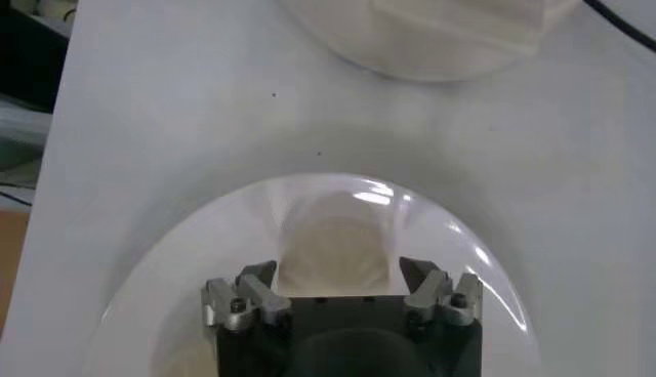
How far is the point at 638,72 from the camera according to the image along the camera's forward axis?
31.7 cm

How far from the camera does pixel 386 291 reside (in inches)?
10.27

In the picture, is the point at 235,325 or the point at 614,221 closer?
the point at 235,325

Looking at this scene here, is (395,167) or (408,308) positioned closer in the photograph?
(408,308)

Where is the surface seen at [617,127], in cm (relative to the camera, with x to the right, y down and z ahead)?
(26.4, -6.2, 30.7)

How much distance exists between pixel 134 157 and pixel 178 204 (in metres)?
0.049

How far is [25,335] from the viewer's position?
0.230m

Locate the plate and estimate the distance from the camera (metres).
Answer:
(186, 256), 0.227 metres

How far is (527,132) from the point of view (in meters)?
0.296

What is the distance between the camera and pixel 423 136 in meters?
0.284

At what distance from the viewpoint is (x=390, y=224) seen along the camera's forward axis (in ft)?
0.822

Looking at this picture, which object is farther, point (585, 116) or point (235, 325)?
point (585, 116)

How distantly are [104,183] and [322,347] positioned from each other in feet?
0.703

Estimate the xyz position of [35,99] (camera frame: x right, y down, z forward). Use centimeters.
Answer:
(-60.2, -19.3, 68.2)

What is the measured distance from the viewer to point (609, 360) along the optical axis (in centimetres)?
27.7

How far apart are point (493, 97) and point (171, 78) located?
10.66 inches

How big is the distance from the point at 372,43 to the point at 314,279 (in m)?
0.190

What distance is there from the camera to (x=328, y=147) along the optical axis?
0.272 metres
